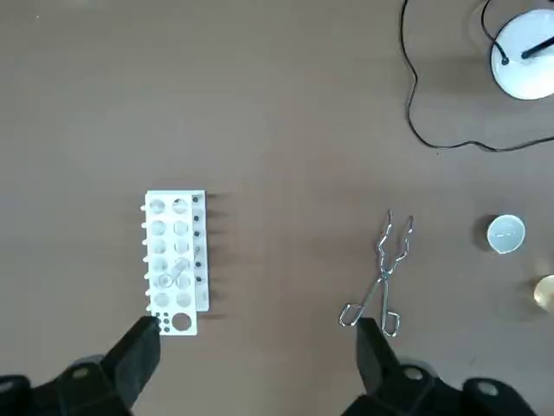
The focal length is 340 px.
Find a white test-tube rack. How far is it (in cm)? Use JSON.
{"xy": [176, 263], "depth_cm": 50.7}
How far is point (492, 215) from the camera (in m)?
0.59
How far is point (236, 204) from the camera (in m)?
0.59
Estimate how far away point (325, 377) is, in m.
0.64
